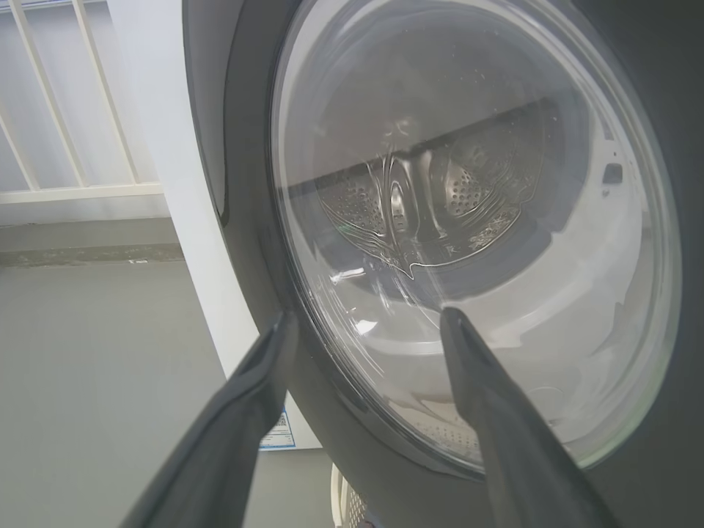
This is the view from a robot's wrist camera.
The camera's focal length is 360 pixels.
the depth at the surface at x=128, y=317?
approximately 0.966 m

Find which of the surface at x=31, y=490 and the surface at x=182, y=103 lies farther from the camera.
the surface at x=31, y=490

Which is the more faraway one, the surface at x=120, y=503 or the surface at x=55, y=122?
the surface at x=55, y=122

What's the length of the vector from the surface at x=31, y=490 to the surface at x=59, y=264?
approximately 0.845 m

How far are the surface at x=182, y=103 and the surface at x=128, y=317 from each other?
approximately 0.802 m

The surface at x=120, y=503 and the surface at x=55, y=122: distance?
approximately 1.063 m

